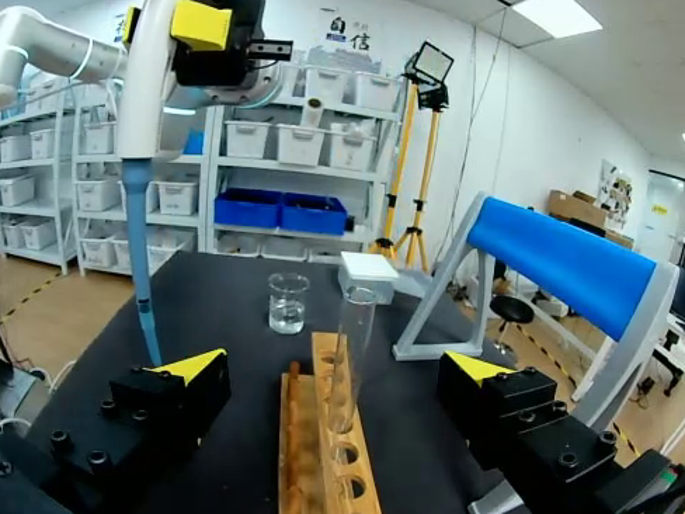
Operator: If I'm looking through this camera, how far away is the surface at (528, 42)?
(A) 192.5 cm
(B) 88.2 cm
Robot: A
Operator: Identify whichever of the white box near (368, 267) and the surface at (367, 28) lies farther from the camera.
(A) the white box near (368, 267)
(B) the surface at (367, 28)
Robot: B
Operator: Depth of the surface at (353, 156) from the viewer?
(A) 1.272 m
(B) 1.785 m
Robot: B
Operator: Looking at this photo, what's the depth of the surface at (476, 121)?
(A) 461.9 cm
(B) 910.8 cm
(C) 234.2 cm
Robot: C
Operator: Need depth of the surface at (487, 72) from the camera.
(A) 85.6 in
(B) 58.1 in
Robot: A
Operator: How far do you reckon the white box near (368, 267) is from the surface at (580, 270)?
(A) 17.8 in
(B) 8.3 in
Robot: A
